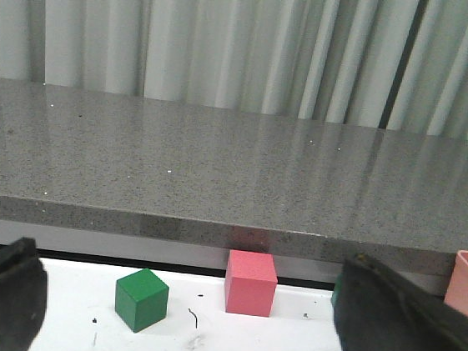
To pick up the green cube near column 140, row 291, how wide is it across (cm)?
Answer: The green cube near column 140, row 291: about 7.4 cm.
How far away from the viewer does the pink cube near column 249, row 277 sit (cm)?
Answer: 52.5 cm, roughly.
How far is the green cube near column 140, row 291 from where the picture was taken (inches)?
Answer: 19.4 in, roughly.
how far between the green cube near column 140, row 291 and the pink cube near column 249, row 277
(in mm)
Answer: It's about 139 mm.
